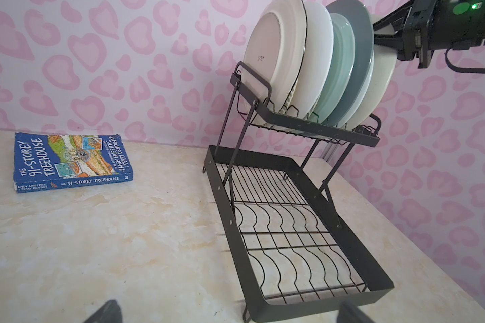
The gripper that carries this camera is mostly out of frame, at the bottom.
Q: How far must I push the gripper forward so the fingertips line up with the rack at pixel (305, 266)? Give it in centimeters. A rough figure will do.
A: 29 cm
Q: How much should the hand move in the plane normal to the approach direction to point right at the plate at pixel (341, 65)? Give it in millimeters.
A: 183 mm right, then 86 mm up
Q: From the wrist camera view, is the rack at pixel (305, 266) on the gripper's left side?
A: no
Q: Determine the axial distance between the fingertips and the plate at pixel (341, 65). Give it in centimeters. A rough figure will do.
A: 33 cm
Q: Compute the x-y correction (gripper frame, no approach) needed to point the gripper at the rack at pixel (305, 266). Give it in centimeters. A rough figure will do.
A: 17 cm right, then 27 cm down
